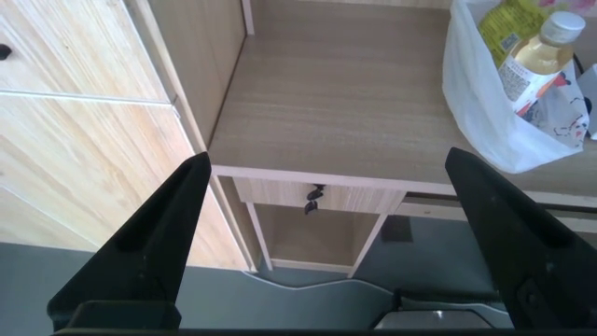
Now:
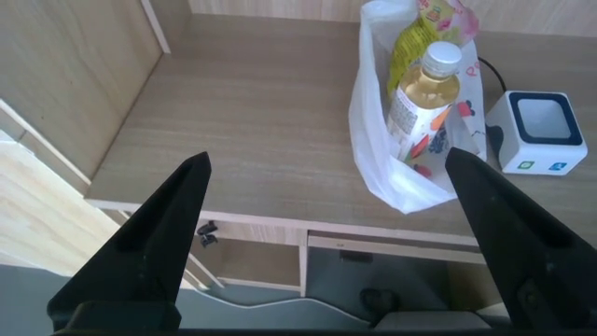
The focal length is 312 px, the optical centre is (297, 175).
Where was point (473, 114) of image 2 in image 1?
[569, 83]
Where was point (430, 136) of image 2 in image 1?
[530, 104]
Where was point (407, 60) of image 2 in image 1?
[497, 37]
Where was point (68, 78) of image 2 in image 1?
[200, 50]
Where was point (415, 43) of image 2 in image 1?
[505, 21]
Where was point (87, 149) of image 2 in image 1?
[206, 119]
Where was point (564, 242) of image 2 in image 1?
on the gripper
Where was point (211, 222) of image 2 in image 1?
[321, 187]
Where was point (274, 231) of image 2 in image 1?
[370, 199]
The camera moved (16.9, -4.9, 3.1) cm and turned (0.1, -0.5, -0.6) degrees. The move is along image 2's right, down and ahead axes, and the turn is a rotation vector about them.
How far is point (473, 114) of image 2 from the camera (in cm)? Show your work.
Match in image 1: (569, 83)
Lens distortion: small
With the camera's turn undone = (569, 83) rotated by (-0.1, 0.5, 0.6) degrees = (575, 86)
Parallax in x = 575 - 473 = 102 px
Pixels from centre = 575 - 297 = 278 px
Depth = (focal length · move right - pixels from centre · move ahead) / parallax = (312 · 16.9 - 278 · 3.1) / 102 = (5272.8 - 861.8) / 102 = 4411 / 102 = 43.2 cm
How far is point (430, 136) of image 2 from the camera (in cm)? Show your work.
Match in image 1: (530, 104)
Lens distortion: small
With the camera's turn undone = (530, 104) rotated by (-0.1, 0.5, 0.6) degrees = (535, 107)
Parallax in x = 535 - 430 = 105 px
Pixels from centre = 535 - 297 = 238 px
Depth = (focal length · move right - pixels from centre · move ahead) / parallax = (312 · 16.9 - 238 · 3.1) / 105 = (5272.8 - 737.8) / 105 = 4535 / 105 = 43.2 cm
